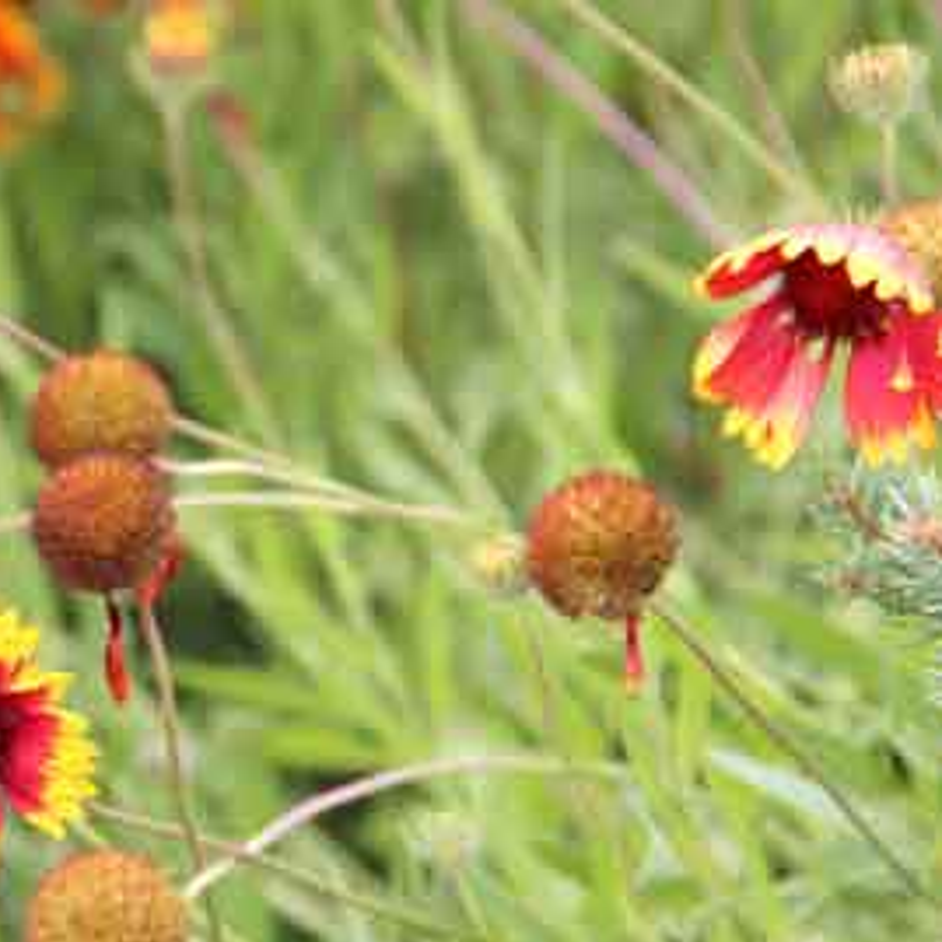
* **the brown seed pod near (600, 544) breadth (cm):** 2.6
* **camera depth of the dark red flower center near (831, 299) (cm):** 78.0
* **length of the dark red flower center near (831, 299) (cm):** 2.1
